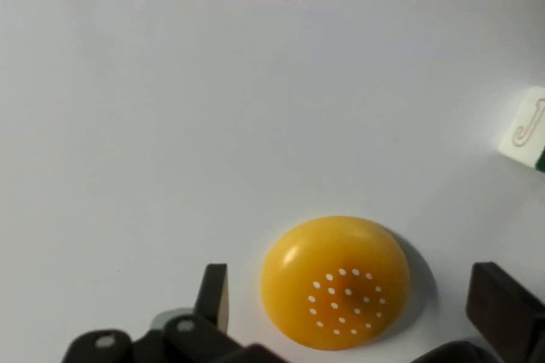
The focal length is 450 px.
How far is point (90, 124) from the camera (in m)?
0.193
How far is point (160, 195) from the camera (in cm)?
20.5
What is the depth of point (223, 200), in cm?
20.5
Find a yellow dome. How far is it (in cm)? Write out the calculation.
Position in the image: (335, 278)
Edge pixels: (261, 283), (409, 283)
Size in pixels = 409 - 261 = 148 px
Actual size ≈ 6.9 cm
Depth = focal length · actual size / size in pixels = 450 · 6.9 / 148 = 21.0 cm
